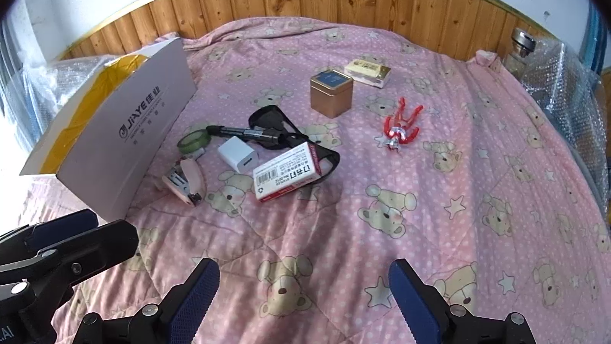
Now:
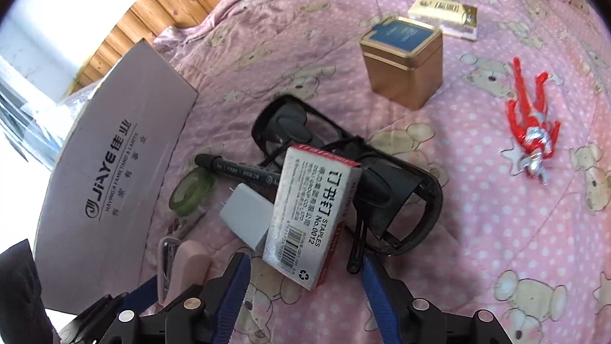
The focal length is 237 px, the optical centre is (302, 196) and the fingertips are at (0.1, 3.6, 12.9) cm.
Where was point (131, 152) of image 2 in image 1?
[154, 109]
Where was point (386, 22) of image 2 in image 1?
[327, 71]
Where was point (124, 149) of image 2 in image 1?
[152, 104]
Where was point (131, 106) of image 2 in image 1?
[164, 80]
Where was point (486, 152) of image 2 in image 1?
[365, 137]
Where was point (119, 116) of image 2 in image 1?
[155, 83]
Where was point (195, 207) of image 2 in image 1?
[198, 148]
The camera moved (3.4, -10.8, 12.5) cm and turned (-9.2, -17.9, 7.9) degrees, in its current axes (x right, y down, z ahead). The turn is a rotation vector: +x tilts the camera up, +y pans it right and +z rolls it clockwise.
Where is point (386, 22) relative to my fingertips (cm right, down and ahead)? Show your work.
Match in image 1: (327, 71)
Lens distortion: too large to triangulate
Depth by eye ~ 13.1 cm
Right of the camera ~ 6.1 cm
Down from the camera ~ -12.8 cm
From the fingertips = (right, down, depth) - fingertips = (6.1, -12.8, 13.1) - (0.1, 3.6, 12.9) = (6.0, -16.4, 0.2) cm
If I closed now, would that point be between the fingertips? no
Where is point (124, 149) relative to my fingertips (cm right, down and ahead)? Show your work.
Match in image 1: (152, 104)
Lens distortion: large, but it mostly cancels out here
With the camera's turn undone = (152, 104) rotated by (9.2, 17.9, -7.9) degrees = (223, 90)
Shift in x = 223 - 124 = 99 px
Pixels from centre = 223 - 302 = -79 px
Depth = (focal length * move right - pixels from centre * move ahead) / shift = (237 * 3.4 - (-79) * 12.5) / 99 = (805.8 - (-987.5)) / 99 = 1793.3 / 99 = 18.1 cm
Right of the camera ~ -17.6 cm
Down from the camera ~ -4.7 cm
From the fingertips = (right, down, depth) - fingertips = (-17.6, -4.7, 18.1) - (0.1, 3.6, 12.9) = (-17.7, -8.3, 5.2) cm
If I closed now, would that point be between the fingertips? no
